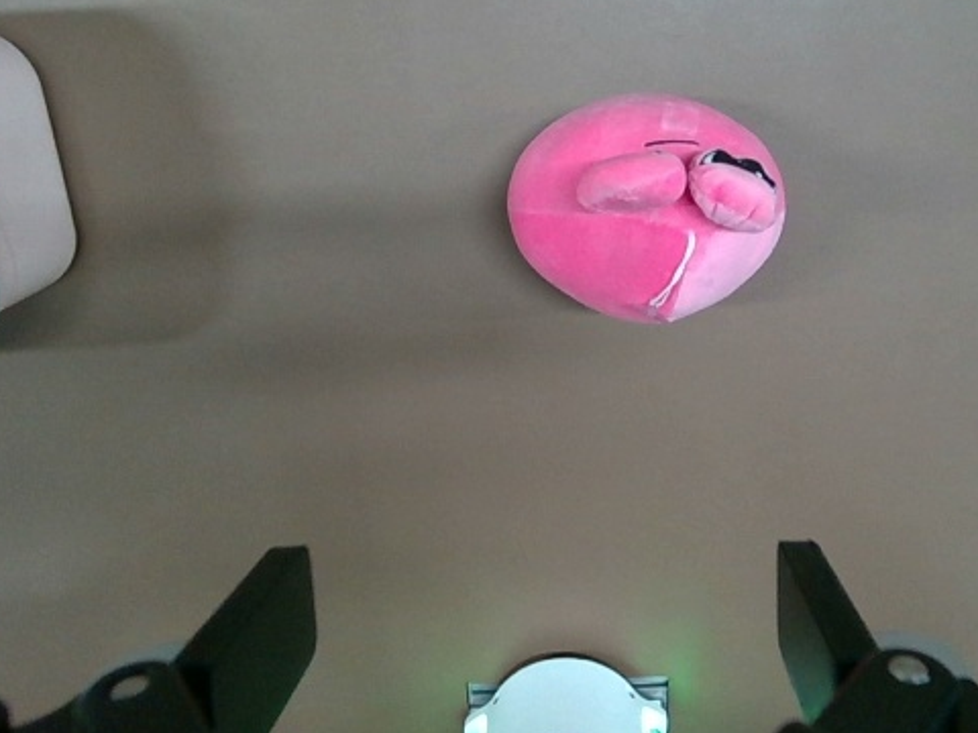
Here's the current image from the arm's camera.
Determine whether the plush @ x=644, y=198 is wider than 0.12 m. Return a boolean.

true

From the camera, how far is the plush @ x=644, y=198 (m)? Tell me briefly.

It's roughly 0.425 m from the lens.

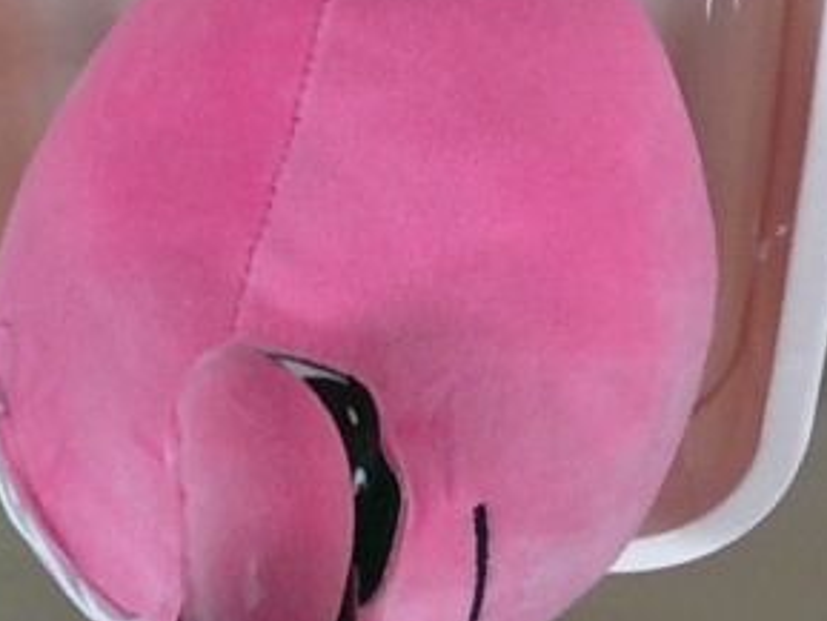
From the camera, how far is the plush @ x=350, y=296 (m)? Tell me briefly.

It's roughly 0.164 m from the lens.

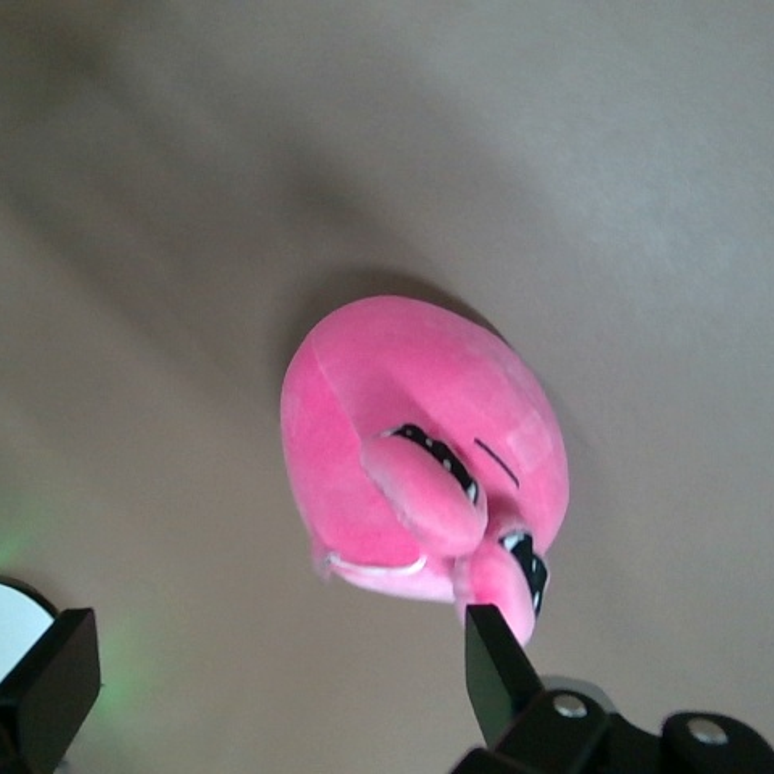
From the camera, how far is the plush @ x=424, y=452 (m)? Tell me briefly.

It's roughly 0.257 m from the lens.

